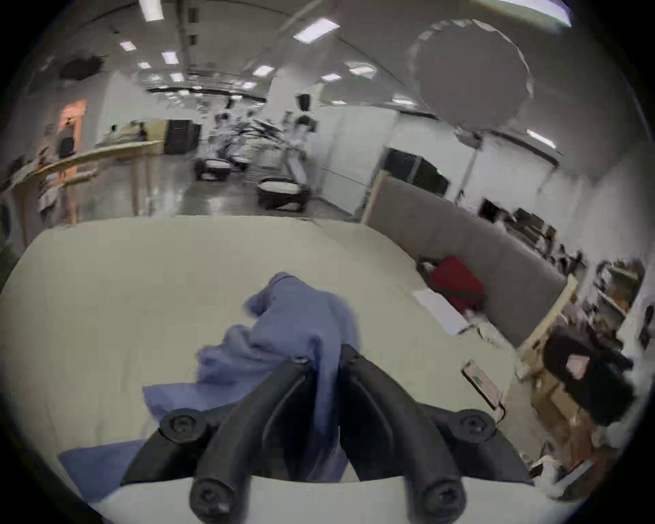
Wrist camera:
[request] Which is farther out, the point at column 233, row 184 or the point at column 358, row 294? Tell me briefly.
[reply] The point at column 233, row 184 is the farther one.
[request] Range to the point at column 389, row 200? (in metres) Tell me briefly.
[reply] 1.02 m, roughly.
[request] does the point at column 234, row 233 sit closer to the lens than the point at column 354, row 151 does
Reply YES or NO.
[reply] YES
